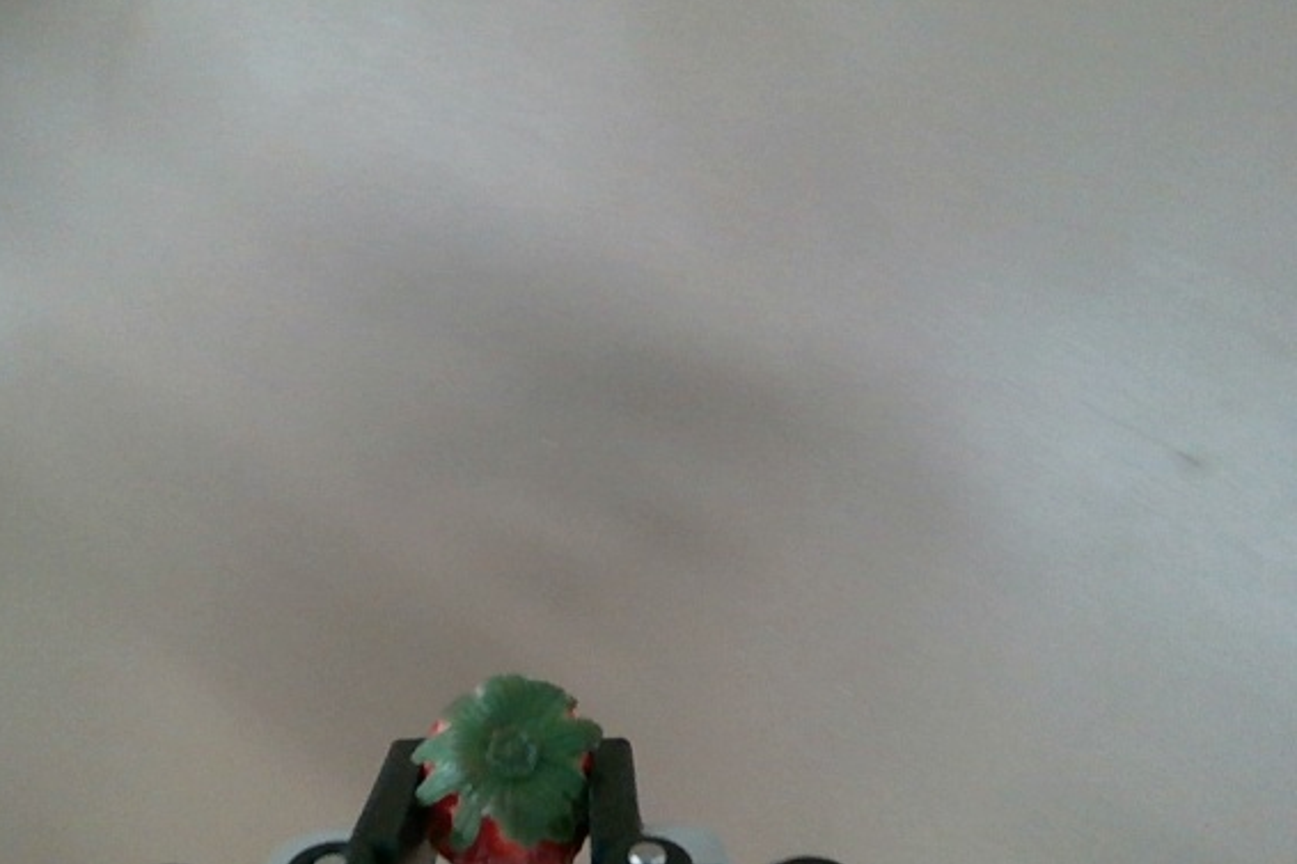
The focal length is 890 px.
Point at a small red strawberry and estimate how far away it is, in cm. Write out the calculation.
Pixel: (505, 759)
Opposite edges: (425, 770), (585, 796)
Size in pixels = √((585 - 425)² + (796 - 770)²) = 162 px
Real size ≈ 2.6 cm
Distance = focal length · real size / size in pixels = 890 · 2.6 / 162 = 14.3 cm
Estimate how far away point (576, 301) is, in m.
0.396
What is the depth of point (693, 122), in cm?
37.2
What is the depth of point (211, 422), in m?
0.474
